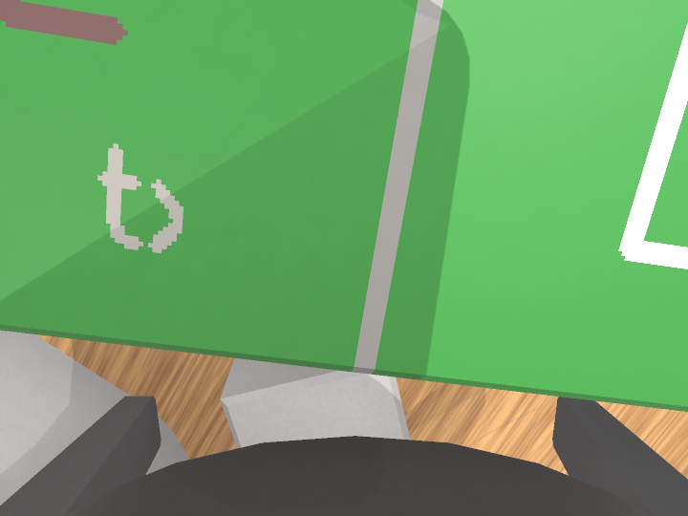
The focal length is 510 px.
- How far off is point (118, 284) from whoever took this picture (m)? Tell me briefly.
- The distance from the camera to point (118, 284) is 0.030 metres.
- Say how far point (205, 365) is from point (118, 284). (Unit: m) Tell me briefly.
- As the crow flies, point (205, 365) to point (118, 284) is 0.111 metres.
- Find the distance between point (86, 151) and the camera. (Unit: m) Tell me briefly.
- Point (86, 151) sits 0.028 metres from the camera.
